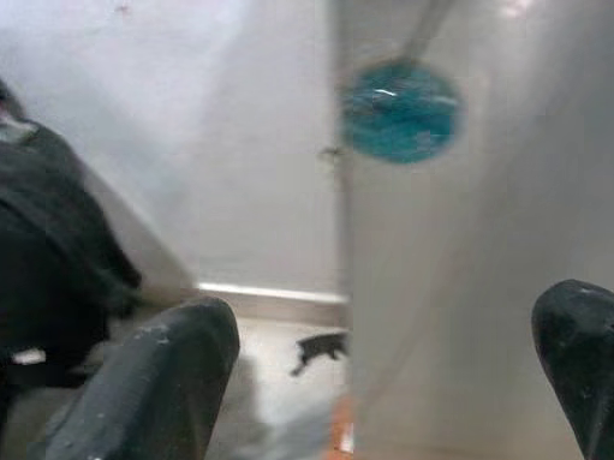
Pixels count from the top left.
Prompt: Looking at this photo, what's the depth of the blue sticker (centimetres)?
Response: 31.8 centimetres

Prompt: Any idea how wide the blue sticker is (centimetres)?
Response: 7.5 centimetres

